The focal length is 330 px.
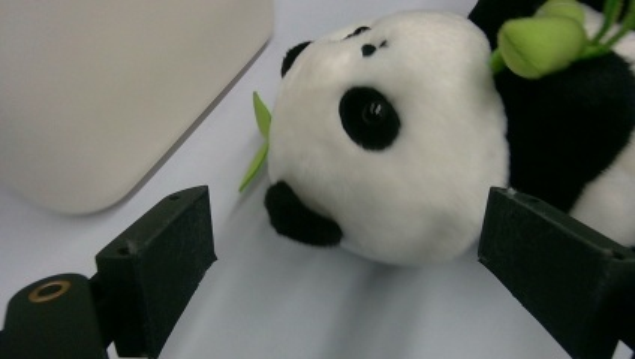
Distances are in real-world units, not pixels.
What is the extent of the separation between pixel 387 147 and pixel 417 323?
0.103m

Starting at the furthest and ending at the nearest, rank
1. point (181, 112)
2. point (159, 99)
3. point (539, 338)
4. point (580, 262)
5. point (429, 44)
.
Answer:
point (181, 112), point (159, 99), point (539, 338), point (429, 44), point (580, 262)

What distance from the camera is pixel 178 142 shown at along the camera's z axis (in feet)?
0.798

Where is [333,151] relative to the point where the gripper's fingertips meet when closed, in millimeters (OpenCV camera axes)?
(-3, -19, 26)

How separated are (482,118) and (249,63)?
0.226 m

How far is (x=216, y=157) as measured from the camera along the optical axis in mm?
236

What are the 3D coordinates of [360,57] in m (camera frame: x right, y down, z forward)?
(0.017, -0.050, 0.133)

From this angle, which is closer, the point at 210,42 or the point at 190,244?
the point at 190,244

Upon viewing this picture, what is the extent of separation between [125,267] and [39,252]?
0.190m

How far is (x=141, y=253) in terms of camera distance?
6.3 cm

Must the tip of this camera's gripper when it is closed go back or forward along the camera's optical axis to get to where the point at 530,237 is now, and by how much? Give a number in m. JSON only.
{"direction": "back", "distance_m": 0.034}

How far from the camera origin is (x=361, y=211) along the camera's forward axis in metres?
0.140

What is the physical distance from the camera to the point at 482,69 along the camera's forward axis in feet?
0.429

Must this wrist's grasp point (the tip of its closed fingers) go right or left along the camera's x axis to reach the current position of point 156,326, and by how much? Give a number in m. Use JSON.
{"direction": "left", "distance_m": 0.043}

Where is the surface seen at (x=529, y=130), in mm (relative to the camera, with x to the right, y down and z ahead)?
(87, -20, 133)

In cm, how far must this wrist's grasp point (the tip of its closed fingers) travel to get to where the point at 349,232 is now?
3.8

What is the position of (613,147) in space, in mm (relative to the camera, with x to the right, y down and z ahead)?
(111, -12, 121)

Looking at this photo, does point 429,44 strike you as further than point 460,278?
No

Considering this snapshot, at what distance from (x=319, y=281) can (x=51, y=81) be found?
0.162 metres

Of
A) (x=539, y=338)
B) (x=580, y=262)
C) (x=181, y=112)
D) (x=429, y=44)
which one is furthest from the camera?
(x=181, y=112)

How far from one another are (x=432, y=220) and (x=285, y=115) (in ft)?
0.259

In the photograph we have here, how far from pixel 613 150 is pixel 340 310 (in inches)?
5.55

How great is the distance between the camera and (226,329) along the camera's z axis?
0.566ft

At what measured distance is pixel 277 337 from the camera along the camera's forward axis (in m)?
0.171

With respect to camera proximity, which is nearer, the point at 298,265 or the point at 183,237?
the point at 183,237

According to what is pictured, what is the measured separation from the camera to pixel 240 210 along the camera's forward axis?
21.3cm

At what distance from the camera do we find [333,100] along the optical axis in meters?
0.136
